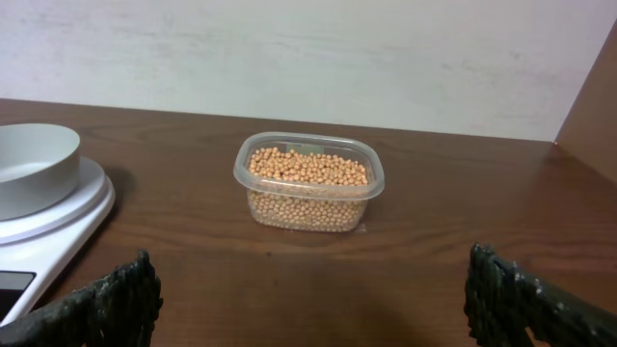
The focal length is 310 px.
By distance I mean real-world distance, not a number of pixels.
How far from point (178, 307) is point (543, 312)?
269 mm

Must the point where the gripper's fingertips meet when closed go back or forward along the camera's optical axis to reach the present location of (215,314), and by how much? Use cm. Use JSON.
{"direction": "forward", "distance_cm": 16.6}

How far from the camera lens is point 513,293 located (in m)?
0.071

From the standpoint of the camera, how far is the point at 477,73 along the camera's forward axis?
57.3 cm

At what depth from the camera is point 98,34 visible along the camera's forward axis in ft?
1.731

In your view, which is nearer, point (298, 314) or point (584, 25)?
point (298, 314)

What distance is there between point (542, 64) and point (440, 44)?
7.85 inches

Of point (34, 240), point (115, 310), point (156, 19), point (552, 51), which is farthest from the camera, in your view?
point (552, 51)

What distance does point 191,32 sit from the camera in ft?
1.740

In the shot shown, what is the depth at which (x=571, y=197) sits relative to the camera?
45.4 centimetres

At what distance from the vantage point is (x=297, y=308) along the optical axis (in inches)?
10.67

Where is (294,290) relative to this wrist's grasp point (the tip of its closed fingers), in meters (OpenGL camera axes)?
(-0.010, -0.074, -0.191)

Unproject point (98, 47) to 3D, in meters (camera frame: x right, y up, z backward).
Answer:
(-0.359, 0.216, -0.539)

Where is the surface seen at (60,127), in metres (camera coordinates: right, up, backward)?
(-0.265, 0.048, -0.334)

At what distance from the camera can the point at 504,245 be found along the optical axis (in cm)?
35.5

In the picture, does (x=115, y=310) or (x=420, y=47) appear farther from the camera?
(x=420, y=47)

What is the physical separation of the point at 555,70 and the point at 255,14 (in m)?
0.554

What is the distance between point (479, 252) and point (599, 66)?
705 millimetres

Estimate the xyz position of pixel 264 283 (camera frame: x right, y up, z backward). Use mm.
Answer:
(-38, -104, -290)

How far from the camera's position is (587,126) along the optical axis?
57.3cm

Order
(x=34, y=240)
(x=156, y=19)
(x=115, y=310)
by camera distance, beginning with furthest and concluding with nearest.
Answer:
1. (x=156, y=19)
2. (x=34, y=240)
3. (x=115, y=310)

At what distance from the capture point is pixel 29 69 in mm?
557

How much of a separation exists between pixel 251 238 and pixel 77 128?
40.4 centimetres

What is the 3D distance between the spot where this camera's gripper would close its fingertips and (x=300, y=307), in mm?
196

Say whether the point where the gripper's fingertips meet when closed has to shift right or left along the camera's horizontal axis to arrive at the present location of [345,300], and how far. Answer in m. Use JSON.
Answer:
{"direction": "right", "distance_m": 0.036}

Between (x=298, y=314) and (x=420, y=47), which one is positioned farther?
(x=420, y=47)

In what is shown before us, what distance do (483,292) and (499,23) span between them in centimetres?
60.5
